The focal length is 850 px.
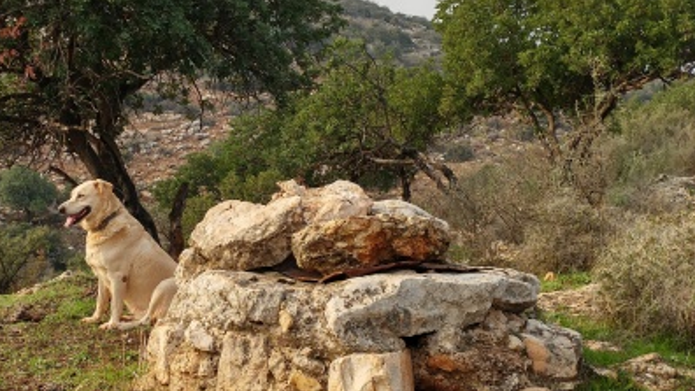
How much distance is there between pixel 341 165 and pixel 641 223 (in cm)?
625

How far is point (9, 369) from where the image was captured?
7.45m

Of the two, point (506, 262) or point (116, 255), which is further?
point (506, 262)

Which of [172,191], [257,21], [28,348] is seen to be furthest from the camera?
[172,191]

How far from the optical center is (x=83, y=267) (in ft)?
52.4

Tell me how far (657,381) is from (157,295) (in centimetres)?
445

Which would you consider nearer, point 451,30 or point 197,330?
point 197,330

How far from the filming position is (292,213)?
6.89 metres

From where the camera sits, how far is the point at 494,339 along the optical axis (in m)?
6.16

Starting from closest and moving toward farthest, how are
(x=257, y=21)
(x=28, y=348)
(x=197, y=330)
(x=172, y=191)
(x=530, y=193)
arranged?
(x=197, y=330), (x=28, y=348), (x=257, y=21), (x=530, y=193), (x=172, y=191)

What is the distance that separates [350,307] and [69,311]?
5585 millimetres

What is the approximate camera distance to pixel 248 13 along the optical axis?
434 inches

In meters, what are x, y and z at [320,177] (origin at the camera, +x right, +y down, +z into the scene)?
(-0.49, -0.30, 14.67)

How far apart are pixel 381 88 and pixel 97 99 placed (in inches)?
223

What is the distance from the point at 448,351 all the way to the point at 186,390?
194cm

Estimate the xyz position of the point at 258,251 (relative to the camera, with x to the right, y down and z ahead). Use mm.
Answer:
(-722, 454, 6853)

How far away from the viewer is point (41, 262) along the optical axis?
61.5 ft

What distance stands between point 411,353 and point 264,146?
10119 millimetres

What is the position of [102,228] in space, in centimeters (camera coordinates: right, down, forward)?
(-256, 35, 862)

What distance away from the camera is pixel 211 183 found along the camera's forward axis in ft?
57.2

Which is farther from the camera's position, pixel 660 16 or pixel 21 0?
pixel 660 16

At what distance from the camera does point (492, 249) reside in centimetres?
1341

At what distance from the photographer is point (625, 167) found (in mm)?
17611
